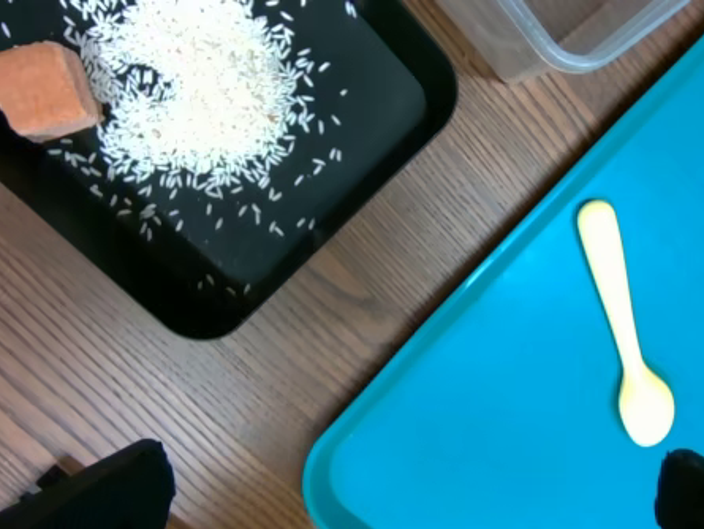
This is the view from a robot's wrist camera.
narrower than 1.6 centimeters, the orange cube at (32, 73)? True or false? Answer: False.
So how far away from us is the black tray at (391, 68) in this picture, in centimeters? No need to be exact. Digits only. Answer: 27
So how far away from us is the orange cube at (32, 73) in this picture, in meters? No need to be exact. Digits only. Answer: 0.23
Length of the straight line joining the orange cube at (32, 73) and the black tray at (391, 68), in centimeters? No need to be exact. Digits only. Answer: 17
